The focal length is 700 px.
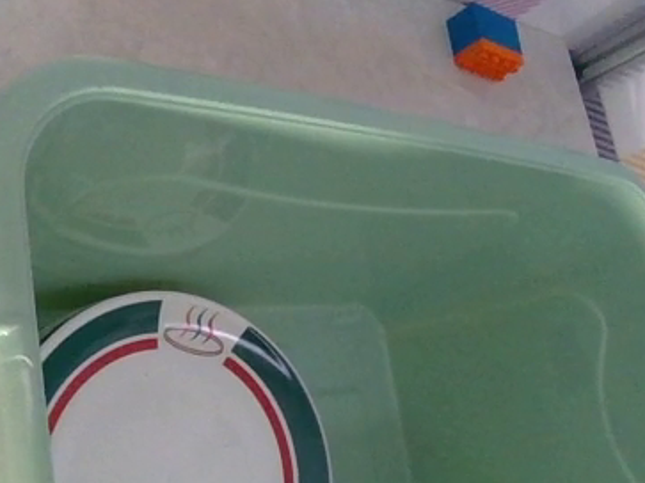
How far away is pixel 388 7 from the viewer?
0.645 metres

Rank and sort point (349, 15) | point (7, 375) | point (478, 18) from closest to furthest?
point (7, 375) → point (349, 15) → point (478, 18)

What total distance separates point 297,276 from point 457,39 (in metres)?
0.382

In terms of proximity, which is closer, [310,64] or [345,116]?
[345,116]

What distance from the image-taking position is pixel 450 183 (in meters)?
0.318

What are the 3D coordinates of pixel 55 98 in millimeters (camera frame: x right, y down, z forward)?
(-68, -37, 174)

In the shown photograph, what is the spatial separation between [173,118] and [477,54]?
529mm

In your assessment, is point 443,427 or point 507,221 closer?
point 507,221

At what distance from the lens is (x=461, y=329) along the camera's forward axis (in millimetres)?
461

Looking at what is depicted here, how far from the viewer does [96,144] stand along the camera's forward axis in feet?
0.672

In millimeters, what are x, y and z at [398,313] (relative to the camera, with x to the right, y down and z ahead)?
(51, 50, 489)

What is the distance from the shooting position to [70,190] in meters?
0.227

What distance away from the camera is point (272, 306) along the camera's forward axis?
0.445 meters

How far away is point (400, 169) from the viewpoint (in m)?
0.289

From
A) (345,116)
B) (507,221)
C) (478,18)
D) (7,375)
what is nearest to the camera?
(7,375)

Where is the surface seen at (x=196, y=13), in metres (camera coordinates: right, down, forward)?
(-0.088, -0.157, 0.488)

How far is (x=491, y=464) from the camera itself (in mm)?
442

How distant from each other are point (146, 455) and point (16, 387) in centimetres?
18.6

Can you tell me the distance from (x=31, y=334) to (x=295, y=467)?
0.237 metres

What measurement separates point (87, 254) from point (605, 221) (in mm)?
263

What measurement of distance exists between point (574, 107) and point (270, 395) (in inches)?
23.56

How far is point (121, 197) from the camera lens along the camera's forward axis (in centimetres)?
24.7

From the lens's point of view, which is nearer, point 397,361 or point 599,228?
point 599,228
